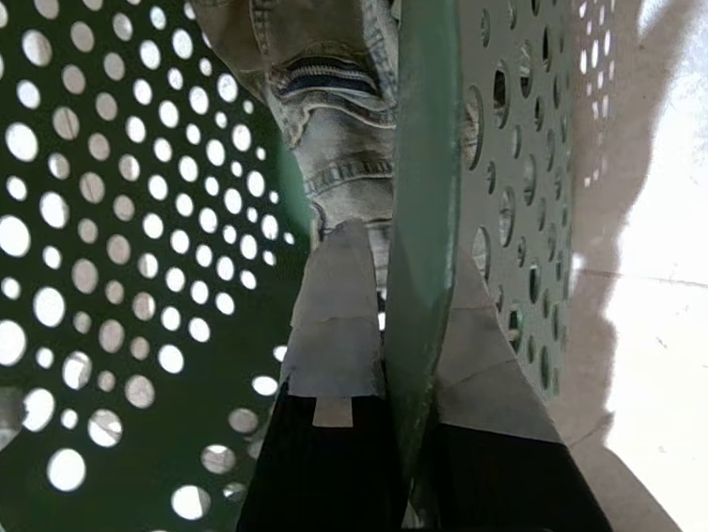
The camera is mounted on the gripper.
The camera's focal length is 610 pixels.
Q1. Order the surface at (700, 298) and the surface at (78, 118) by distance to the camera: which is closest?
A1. Of the surface at (700, 298) and the surface at (78, 118), nearest the camera position is the surface at (78, 118).

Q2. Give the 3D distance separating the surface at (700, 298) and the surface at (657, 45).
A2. The distance from the surface at (700, 298) to the surface at (657, 45) is 7 in.

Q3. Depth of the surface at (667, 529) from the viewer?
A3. In camera coordinates, the surface at (667, 529) has a depth of 21 in.

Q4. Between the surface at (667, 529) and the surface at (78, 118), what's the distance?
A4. As the crow flies, the surface at (667, 529) to the surface at (78, 118) is 22 in.

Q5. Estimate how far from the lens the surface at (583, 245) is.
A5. Looking through the camera, the surface at (583, 245) is about 17 in away.

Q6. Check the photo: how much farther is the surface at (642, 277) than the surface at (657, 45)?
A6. The surface at (642, 277) is more remote from the camera than the surface at (657, 45) by 3 in.

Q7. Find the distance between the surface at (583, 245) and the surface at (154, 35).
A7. The surface at (583, 245) and the surface at (154, 35) sit about 13 in from each other.

